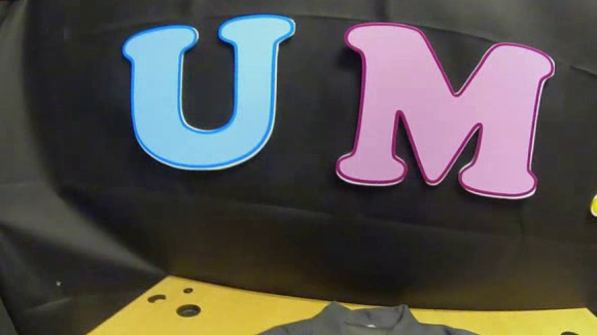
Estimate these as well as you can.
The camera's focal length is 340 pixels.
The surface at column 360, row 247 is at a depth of 59.7 centimetres.
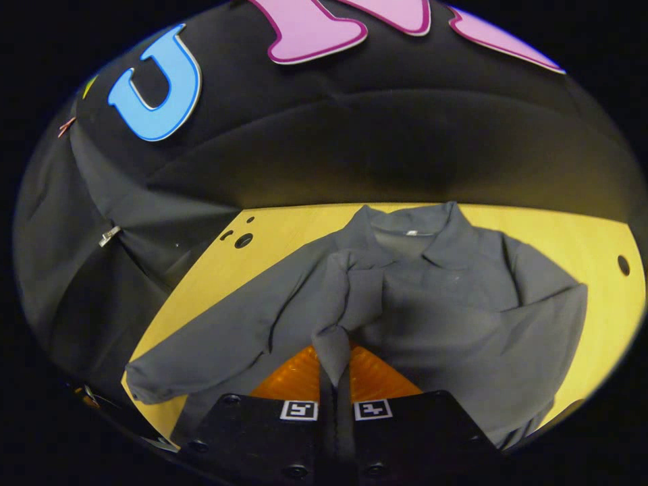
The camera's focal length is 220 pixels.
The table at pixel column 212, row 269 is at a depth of 49.0 centimetres.
